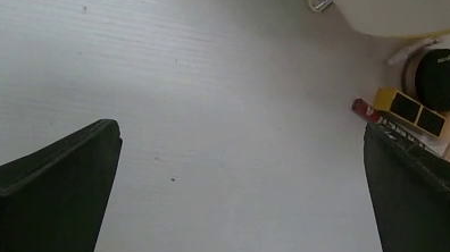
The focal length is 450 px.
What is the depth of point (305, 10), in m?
0.392
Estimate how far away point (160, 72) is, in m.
0.343
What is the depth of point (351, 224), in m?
0.429
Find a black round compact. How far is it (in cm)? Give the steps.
Pixel: (436, 72)
Opposite edges: (435, 49), (435, 109)
Span in the image = 109 - 49 = 60 px
Actual span ≈ 5.8 cm
Distance from the camera = focal length * actual span / span in the image = 450 * 5.8 / 60 = 43.5 cm
